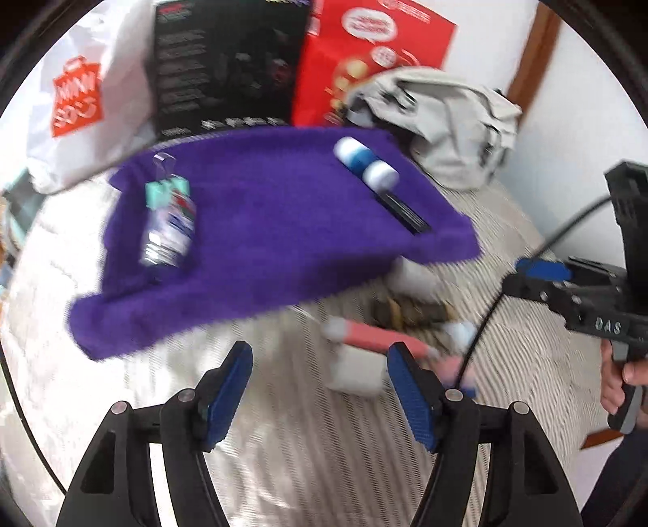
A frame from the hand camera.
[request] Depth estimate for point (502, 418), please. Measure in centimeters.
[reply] The camera is 6.0cm from point (502, 418).
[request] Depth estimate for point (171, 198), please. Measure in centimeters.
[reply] The camera is 17.0cm from point (171, 198).
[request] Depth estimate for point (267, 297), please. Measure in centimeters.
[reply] The camera is 16.1cm from point (267, 297).
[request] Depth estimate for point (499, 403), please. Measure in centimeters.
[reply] The camera is 15.9cm from point (499, 403).
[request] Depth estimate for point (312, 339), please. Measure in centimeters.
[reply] The camera is 17.1cm from point (312, 339).
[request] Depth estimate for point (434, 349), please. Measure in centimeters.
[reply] The camera is 17.3cm from point (434, 349).
